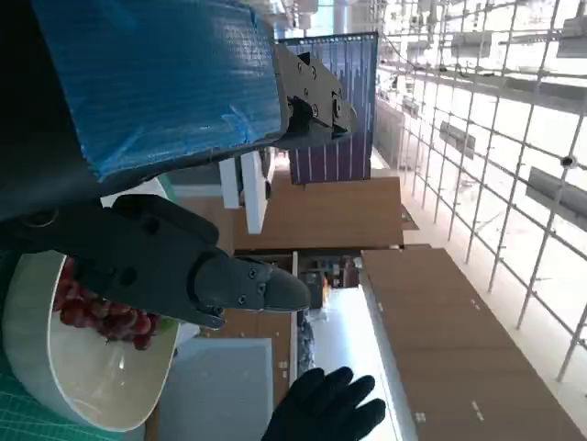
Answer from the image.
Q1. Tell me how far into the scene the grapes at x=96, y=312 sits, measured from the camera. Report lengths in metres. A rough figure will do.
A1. 0.31 metres

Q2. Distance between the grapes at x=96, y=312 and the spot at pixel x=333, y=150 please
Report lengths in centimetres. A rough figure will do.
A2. 132 centimetres

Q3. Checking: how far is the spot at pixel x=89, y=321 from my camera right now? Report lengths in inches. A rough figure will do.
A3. 12 inches

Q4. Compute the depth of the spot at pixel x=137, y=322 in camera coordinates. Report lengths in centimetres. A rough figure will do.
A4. 34 centimetres

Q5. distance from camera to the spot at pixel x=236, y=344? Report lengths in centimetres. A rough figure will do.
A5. 113 centimetres

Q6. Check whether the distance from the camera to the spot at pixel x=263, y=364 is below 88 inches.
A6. yes

